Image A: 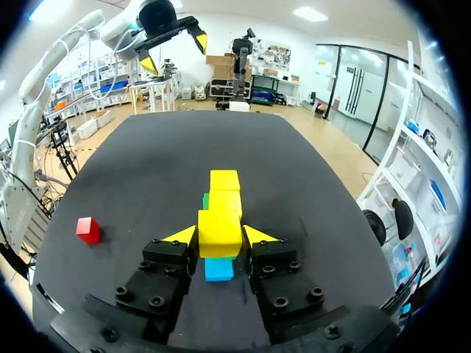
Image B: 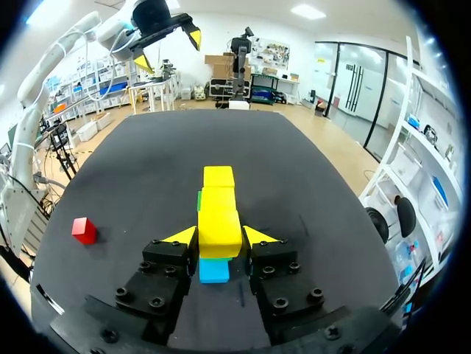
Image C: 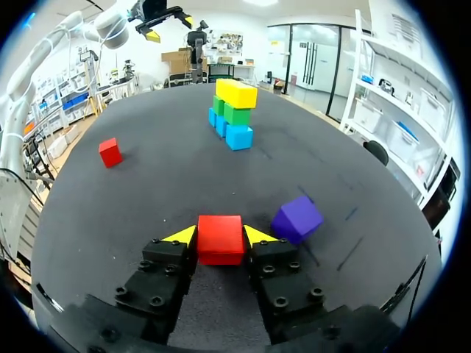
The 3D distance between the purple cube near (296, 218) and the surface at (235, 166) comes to 4.3 inches.
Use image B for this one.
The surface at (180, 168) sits 11.9 inches from the camera.
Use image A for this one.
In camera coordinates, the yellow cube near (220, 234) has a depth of 3.9 inches.
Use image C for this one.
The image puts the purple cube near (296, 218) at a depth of 4.2 inches.
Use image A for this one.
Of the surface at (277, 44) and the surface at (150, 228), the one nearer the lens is the surface at (150, 228).
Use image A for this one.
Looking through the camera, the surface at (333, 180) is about 12.5 inches away.
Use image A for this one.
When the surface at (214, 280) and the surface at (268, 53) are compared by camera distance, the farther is the surface at (268, 53).
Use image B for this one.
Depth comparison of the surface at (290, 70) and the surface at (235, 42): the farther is the surface at (290, 70).
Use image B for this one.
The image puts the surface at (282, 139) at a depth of 16.7 inches.
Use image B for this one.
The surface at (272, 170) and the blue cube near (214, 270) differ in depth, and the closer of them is the blue cube near (214, 270).
